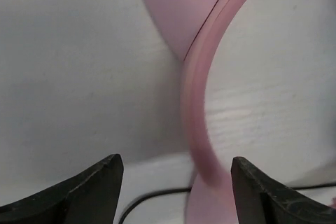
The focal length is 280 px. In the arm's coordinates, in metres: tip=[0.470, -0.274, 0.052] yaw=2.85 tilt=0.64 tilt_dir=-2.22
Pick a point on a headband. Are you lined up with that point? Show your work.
Headband: pixel (196, 99)
Going straight down, the gripper lands at: (166, 143)
Error right in the image ≈ 0.018 m
Error up in the image ≈ 0.030 m
Image right, in the arm's axes = (cos(yaw), sin(yaw)) = (cos(2.85), sin(2.85)) = (-0.958, 0.287)
Image up, in the arm's axes = (-sin(yaw), cos(yaw)) = (-0.287, -0.958)
Move = error right × image right + error up × image up = 0.018 × (-0.958, 0.287) + 0.030 × (-0.287, -0.958) = (-0.026, -0.024) m
New position = tip + move = (0.470, -0.274) + (-0.026, -0.024) = (0.444, -0.298) m
Length of the move = √((-0.026)² + (-0.024)²) = 0.035 m
Lined up (within 0.02 m)? 0.035 ≥ 0.02, so no
